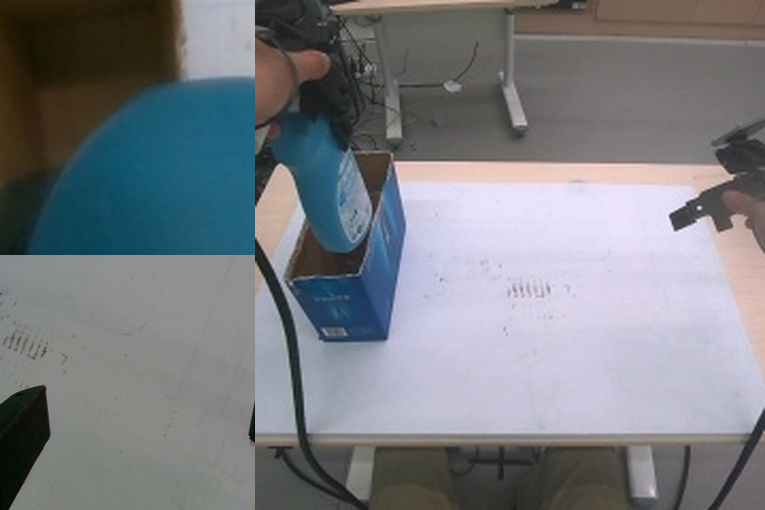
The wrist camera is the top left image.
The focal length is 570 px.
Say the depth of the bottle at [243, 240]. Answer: 6.6 cm
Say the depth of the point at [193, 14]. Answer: 45.3 cm
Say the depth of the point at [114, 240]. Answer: 7.0 cm
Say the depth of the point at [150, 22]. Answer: 42.5 cm
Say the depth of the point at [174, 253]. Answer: 6.7 cm
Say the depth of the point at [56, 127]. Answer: 42.4 cm
